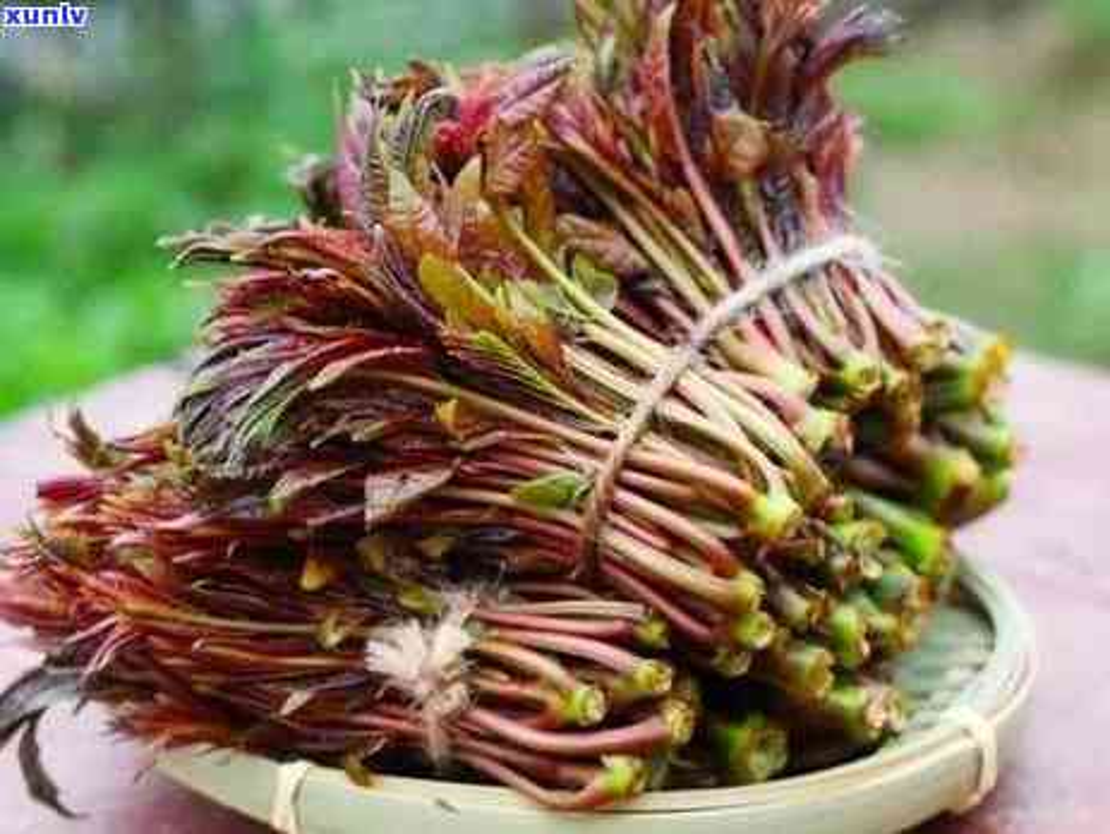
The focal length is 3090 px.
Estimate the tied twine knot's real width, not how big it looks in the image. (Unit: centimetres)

Approx. 2.6 centimeters.

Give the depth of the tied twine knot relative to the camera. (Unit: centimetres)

Approx. 83.9 centimeters.

